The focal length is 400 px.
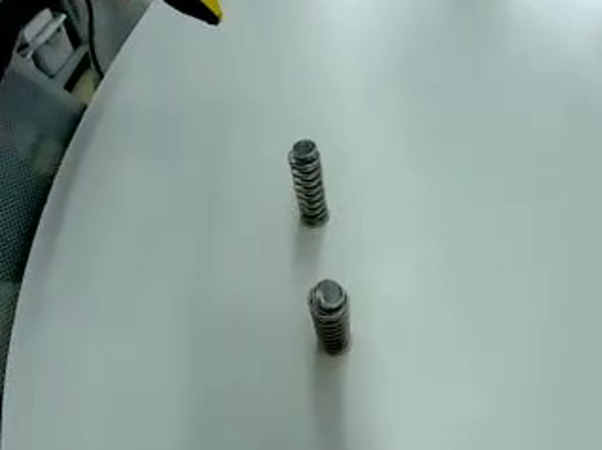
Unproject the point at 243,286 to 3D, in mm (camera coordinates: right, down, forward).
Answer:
(-32, 33, 219)

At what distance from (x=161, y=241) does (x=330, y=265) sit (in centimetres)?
10.7

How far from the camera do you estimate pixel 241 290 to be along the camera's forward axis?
0.22m

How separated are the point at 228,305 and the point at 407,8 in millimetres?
365

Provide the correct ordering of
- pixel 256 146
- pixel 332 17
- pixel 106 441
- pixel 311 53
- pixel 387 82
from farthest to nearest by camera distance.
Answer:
1. pixel 332 17
2. pixel 311 53
3. pixel 387 82
4. pixel 256 146
5. pixel 106 441

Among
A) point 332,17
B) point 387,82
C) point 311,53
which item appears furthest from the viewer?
point 332,17

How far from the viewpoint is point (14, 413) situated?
19.2 centimetres

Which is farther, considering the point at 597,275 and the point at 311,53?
the point at 311,53

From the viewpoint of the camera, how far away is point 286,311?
208 millimetres

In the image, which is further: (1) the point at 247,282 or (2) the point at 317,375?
(1) the point at 247,282

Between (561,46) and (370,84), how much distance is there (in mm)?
245

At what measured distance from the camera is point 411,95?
29.5 centimetres

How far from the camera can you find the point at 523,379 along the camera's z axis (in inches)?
6.77

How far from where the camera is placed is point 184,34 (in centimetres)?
39.7

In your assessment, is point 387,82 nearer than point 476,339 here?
No

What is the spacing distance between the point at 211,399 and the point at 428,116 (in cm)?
23.9

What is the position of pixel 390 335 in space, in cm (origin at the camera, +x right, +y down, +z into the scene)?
(4.6, 5.5, 19.4)

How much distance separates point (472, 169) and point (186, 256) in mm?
190

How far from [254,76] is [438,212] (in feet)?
0.64

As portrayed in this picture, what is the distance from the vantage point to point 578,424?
154 millimetres

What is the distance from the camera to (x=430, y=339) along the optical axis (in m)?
0.19

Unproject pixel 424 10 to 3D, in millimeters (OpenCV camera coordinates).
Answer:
(124, -244, 382)

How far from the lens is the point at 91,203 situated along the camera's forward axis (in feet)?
0.90
